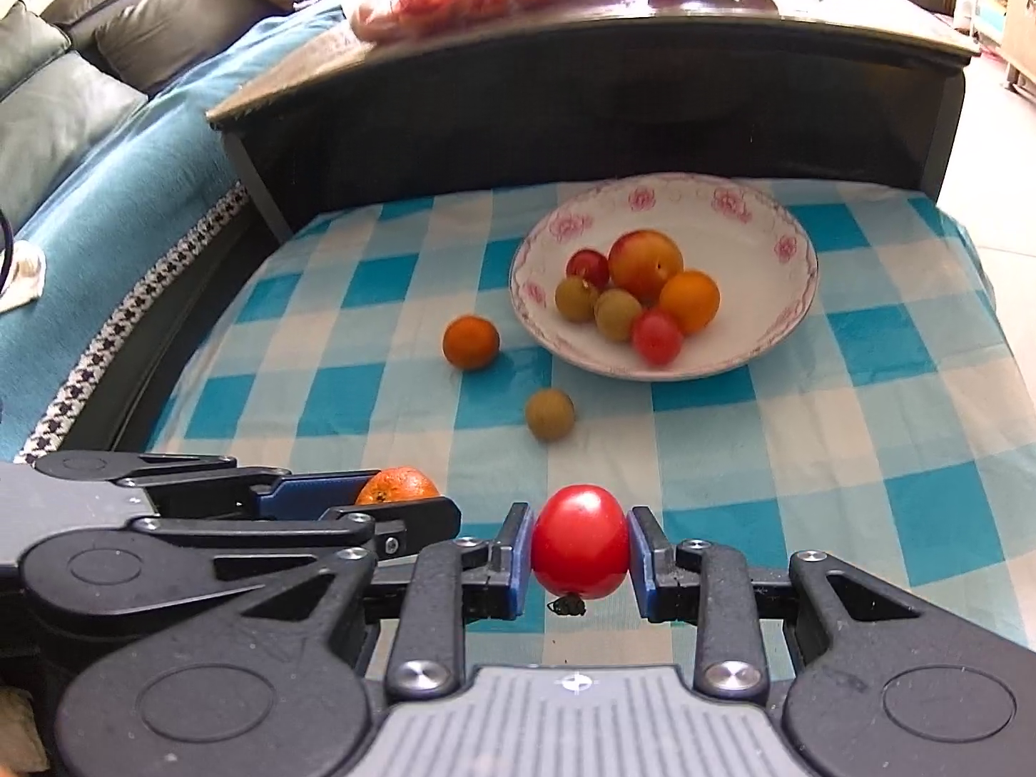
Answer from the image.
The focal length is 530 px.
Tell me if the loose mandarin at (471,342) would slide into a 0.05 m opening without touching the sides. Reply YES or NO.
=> YES
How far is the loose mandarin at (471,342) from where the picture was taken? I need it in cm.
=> Estimated at 30 cm.
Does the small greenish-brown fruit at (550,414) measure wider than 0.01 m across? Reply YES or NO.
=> YES
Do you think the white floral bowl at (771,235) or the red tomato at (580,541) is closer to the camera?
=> That would be the red tomato.
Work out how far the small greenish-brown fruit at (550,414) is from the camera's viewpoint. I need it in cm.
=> Looks like 27 cm.
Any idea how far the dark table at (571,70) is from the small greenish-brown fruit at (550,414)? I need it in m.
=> That's roughly 0.24 m.
